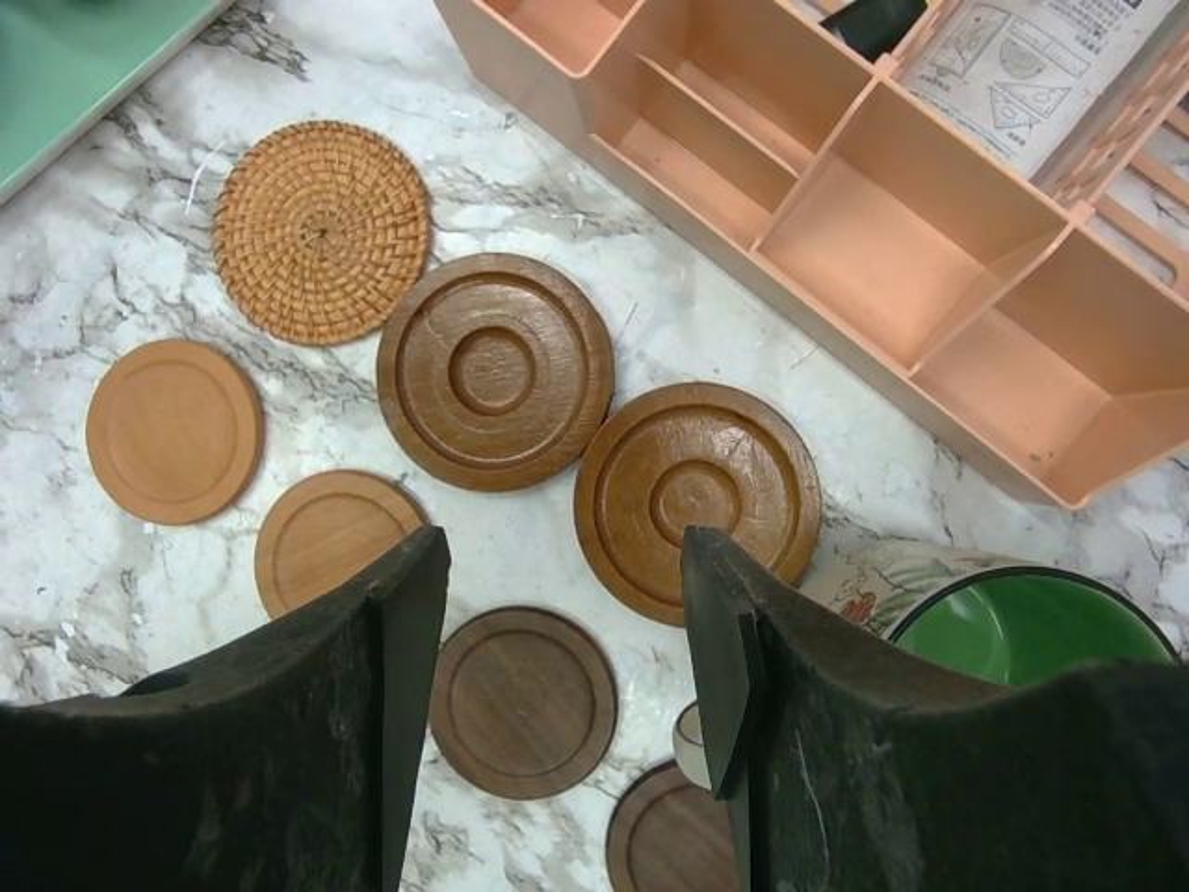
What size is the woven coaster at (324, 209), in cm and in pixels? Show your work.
True size ≈ 10.7 cm
Opposite edges: (251, 320), (389, 142)
Size in the image = √((389 - 251)² + (320 - 142)²) = 225 px
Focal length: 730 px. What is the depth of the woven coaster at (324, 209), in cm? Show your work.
Depth = focal length × true size / size in the image = 730 × 10.7 / 225 = 34.7 cm
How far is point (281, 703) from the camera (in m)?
0.07
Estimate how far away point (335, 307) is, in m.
0.34
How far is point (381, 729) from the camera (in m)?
0.10
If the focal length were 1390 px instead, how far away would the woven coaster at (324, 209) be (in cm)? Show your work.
Depth = focal length × true size / size in the image = 1390 × 10.7 / 225 = 66.1 cm
